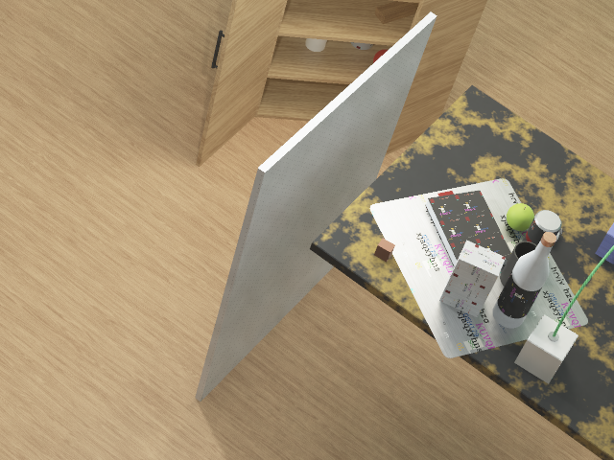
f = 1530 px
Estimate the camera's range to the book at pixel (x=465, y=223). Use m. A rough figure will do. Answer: Its depth is about 3.6 m.
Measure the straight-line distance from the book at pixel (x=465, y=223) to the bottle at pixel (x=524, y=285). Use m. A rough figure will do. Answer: Close to 0.3 m.
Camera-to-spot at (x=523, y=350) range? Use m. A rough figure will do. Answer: I'd estimate 3.4 m.
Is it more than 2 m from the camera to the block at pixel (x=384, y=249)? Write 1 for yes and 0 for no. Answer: 1
